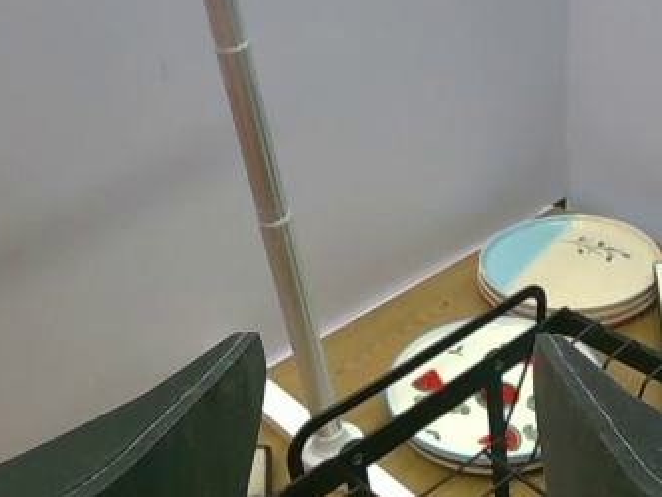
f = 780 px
The surface at x=549, y=295 has a depth from the camera of 820 mm.
The surface at x=527, y=344 lies at roughly 408 mm from the camera.
The surface at x=116, y=203 lies at roughly 699 mm from the camera.
